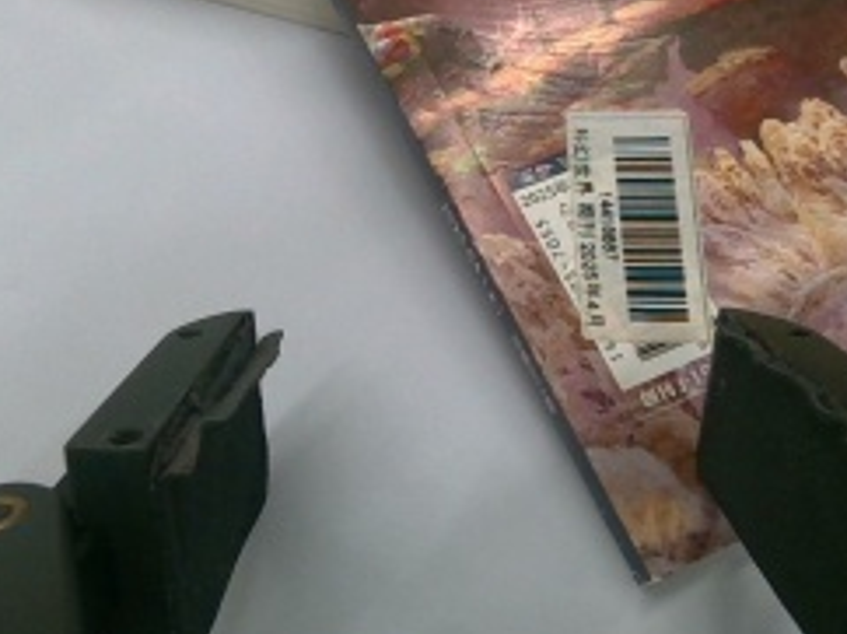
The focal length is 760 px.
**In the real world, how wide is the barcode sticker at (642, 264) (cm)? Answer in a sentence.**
The real width of the barcode sticker at (642, 264) is roughly 1.7cm.

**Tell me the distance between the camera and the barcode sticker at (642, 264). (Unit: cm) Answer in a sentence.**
The z-distance from the camera to the barcode sticker at (642, 264) is 10.3cm.

